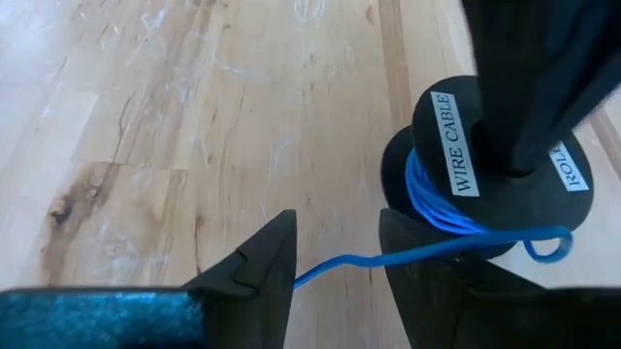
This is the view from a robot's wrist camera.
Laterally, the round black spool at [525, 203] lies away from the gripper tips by 0.059 meters right.
